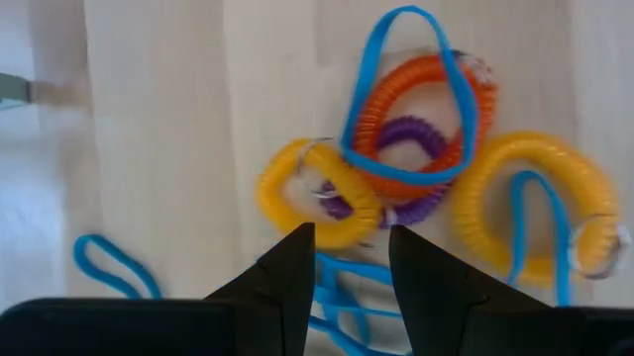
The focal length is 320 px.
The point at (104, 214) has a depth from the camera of 16 cm.
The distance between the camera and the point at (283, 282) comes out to 7 cm.
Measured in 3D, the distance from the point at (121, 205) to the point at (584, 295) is 19 cm.
